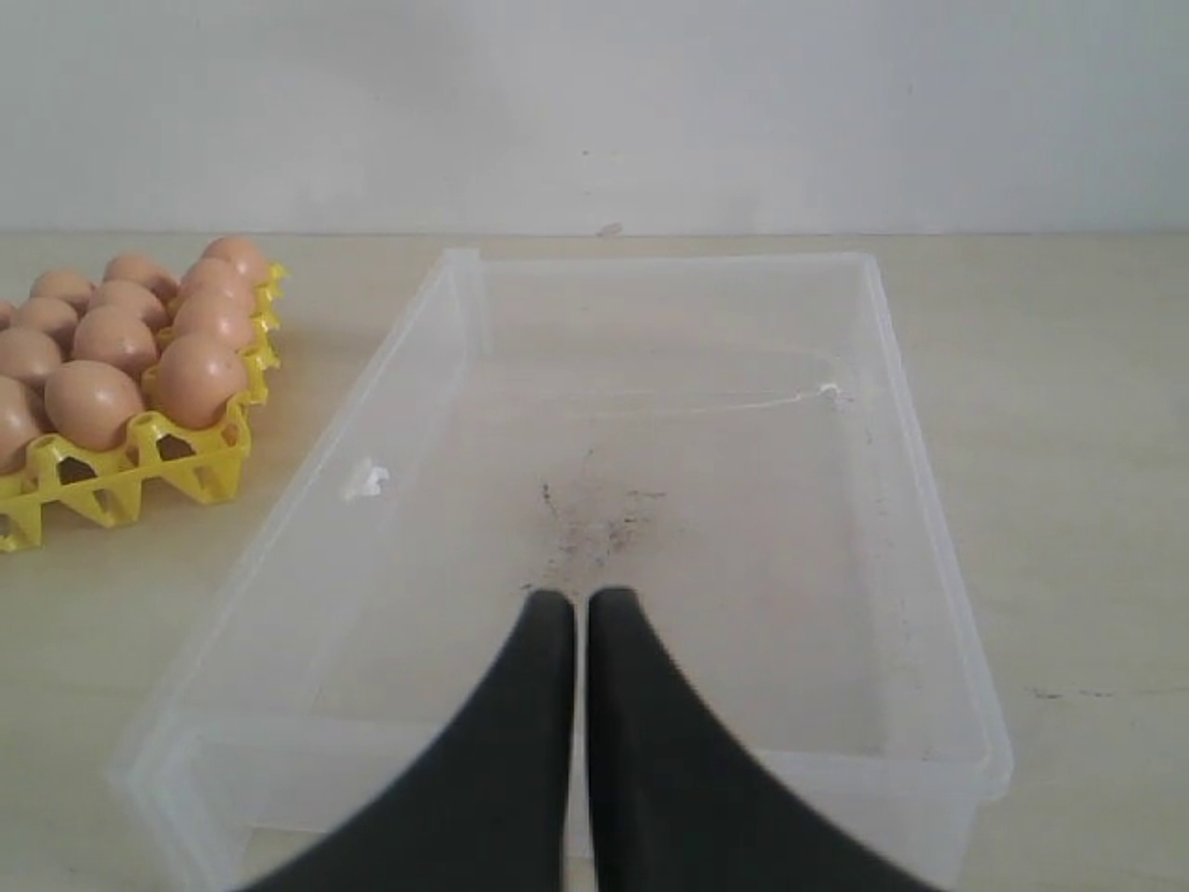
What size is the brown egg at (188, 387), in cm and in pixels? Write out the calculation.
True size ≈ 4.6 cm
Edges: (165, 413), (227, 346)
Size in the image = √((227 − 165)² + (413 − 346)²) = 91 px
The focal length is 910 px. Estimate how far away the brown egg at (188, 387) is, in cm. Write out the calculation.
Distance = focal length × true size / size in the image = 910 × 4.6 / 91 = 46.0 cm
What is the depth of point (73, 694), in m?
0.37
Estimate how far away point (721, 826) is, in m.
0.07
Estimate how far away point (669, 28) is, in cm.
60.0
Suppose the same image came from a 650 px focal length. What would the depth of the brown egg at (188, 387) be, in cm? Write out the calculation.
Distance = focal length × true size / size in the image = 650 × 4.6 / 91 = 32.9 cm
